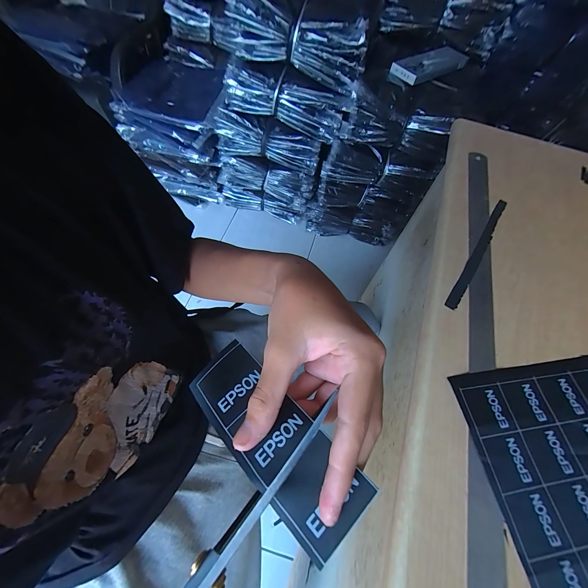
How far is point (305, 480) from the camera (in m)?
0.159
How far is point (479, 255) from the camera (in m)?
0.333
